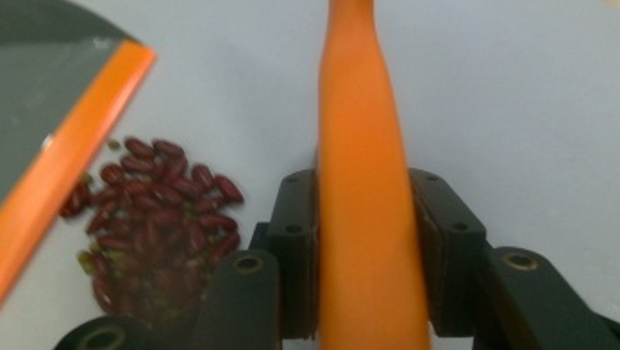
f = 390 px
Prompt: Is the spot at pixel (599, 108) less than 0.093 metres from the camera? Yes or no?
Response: No.

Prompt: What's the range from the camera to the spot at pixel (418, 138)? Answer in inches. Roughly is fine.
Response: 7 inches.

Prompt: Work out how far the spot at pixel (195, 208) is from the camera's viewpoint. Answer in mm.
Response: 159 millimetres.

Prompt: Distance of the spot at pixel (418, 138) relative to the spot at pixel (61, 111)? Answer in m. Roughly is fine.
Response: 0.17 metres.

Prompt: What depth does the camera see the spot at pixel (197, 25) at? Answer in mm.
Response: 230 millimetres.

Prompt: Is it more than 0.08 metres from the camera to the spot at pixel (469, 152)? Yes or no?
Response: Yes.

